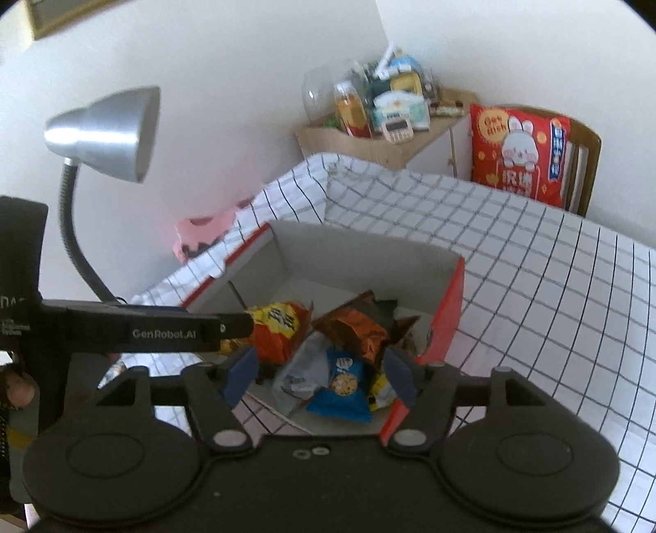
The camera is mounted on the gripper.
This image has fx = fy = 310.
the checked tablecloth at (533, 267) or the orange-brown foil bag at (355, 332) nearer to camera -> orange-brown foil bag
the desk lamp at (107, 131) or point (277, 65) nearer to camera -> desk lamp at (107, 131)
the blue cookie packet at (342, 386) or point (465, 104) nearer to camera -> blue cookie packet at (342, 386)
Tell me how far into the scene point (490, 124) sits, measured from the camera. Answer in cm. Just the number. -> 68.4
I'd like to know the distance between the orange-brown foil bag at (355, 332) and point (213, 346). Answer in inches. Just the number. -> 5.7
